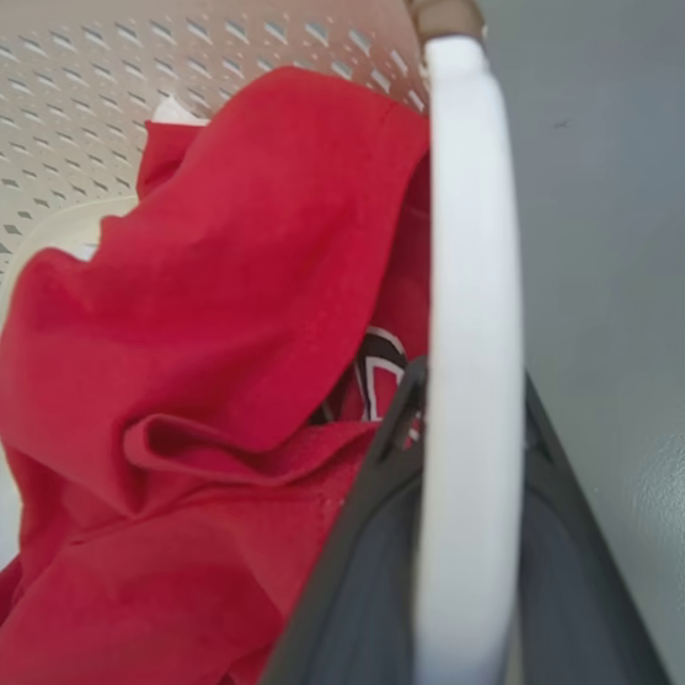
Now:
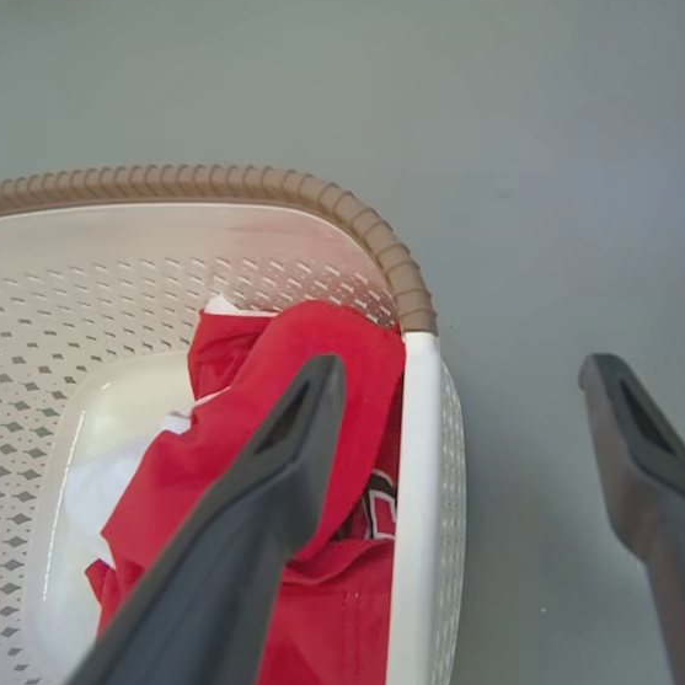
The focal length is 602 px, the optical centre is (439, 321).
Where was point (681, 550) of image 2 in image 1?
on the gripper
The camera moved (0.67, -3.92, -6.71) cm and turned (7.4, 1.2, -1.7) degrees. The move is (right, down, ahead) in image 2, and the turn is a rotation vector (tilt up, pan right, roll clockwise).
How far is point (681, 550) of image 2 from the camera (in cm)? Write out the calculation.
In image 1: it moves with the camera, so can't triangulate
Depth ≈ 7.5 cm
